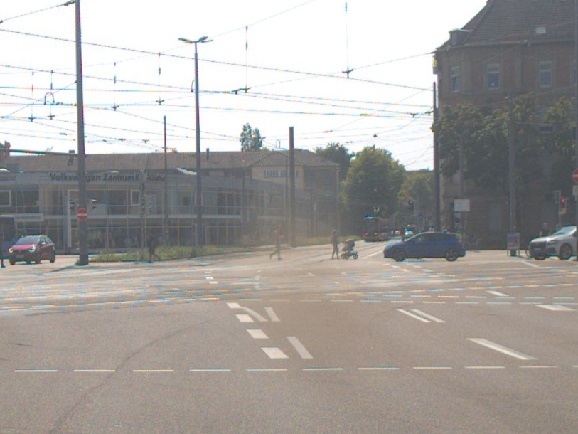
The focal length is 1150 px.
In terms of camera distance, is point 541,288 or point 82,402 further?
point 541,288

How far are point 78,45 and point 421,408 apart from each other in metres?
49.3

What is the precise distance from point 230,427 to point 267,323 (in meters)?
11.4

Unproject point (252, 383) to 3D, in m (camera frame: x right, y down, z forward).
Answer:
(-0.40, 1.73, 12.59)

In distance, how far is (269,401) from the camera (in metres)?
11.1

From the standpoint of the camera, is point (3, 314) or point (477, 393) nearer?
point (477, 393)

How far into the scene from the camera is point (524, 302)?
26534 millimetres

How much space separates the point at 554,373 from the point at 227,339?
5.79m

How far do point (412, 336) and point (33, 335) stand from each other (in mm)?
6039

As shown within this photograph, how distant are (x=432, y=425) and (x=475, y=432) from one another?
525mm

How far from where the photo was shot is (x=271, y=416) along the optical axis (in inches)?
397

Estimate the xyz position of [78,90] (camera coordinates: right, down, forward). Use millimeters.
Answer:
(-10634, -6109, 57444)

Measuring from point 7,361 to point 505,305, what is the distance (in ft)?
45.0

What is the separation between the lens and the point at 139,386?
475 inches

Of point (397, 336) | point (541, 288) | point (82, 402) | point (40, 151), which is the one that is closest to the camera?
point (82, 402)

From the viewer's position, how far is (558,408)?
11.0 meters

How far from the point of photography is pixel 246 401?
11.0 meters

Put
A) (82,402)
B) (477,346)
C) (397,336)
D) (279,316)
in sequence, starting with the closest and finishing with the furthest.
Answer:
(82,402) → (477,346) → (397,336) → (279,316)

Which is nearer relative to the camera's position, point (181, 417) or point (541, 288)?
point (181, 417)

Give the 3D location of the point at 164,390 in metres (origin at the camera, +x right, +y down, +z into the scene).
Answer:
(-1.29, 1.71, 11.81)

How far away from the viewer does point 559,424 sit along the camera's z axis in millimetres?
10012

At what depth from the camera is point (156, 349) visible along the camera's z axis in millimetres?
16280

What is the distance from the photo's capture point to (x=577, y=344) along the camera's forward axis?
17.7 metres
